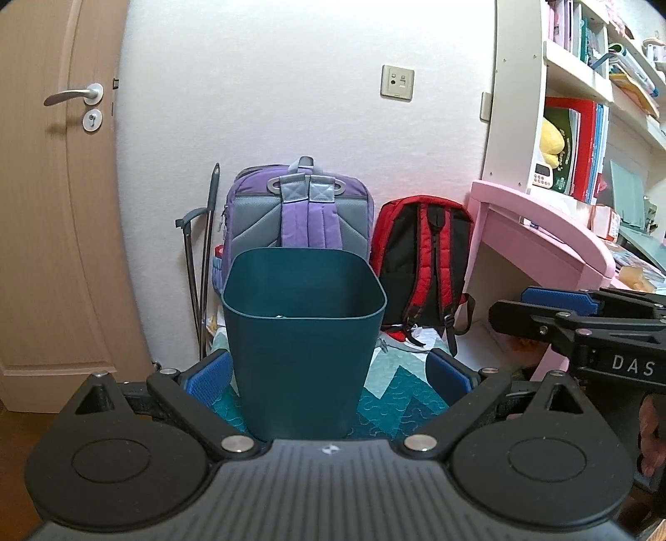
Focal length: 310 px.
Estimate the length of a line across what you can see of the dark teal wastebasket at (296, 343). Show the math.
Actual span ≈ 19.7 cm
Edges: (228, 345), (376, 342)
Span in pixels = √((376 - 228)² + (345 - 342)²) = 148 px
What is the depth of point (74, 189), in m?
0.531
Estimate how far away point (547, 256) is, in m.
0.536
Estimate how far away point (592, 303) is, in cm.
14.0
